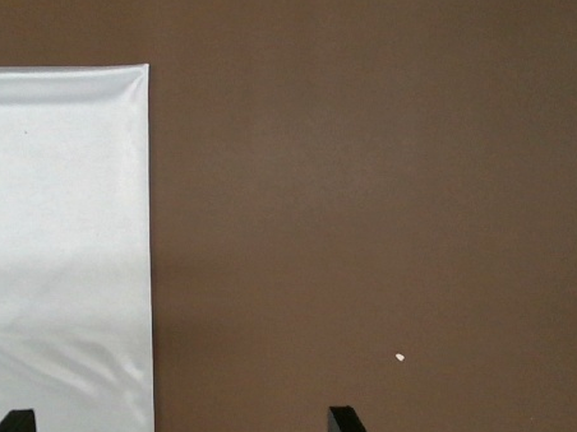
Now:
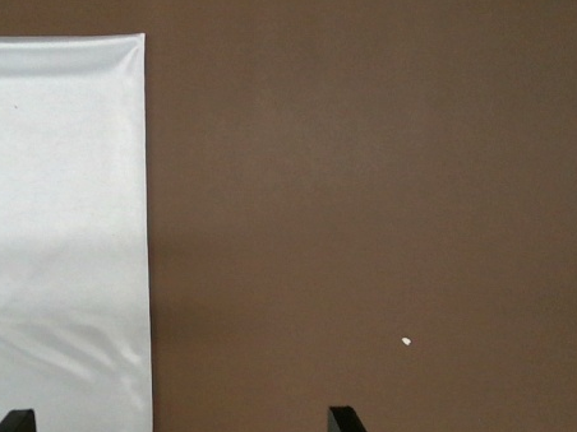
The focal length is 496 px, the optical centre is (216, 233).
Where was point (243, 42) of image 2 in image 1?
[241, 72]
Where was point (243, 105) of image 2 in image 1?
[241, 130]
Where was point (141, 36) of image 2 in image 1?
[144, 66]
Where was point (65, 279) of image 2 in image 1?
[71, 297]
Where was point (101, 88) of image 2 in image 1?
[107, 115]
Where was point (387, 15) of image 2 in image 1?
[377, 47]
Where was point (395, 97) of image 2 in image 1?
[385, 123]
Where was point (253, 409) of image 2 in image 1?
[252, 424]
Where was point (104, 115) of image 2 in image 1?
[109, 140]
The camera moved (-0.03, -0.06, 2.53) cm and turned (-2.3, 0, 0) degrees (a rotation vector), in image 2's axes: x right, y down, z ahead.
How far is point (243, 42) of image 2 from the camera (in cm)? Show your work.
Match in image 1: (241, 72)
Lens distortion: small
Without the rotation = (241, 72) rotated by (2.3, 0, 0) degrees = (241, 50)
Disparity in y = 50 - 42 = 8 px, too small to triangulate
Depth ≈ 55.4 cm
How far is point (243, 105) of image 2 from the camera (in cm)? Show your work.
Match in image 1: (241, 130)
Lens distortion: small
Without the rotation = (241, 130) rotated by (2.3, 0, 0) degrees = (241, 109)
Disparity in y = 109 - 105 = 4 px, too small to triangulate
Depth ≈ 56.1 cm
